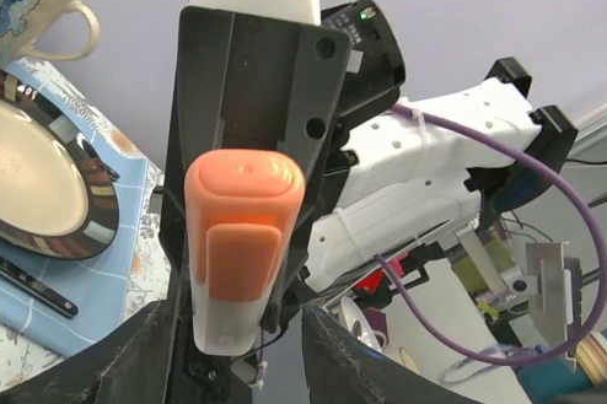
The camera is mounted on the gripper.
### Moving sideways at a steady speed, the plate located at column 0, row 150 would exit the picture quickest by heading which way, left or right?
left

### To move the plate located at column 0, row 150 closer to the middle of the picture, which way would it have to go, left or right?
right

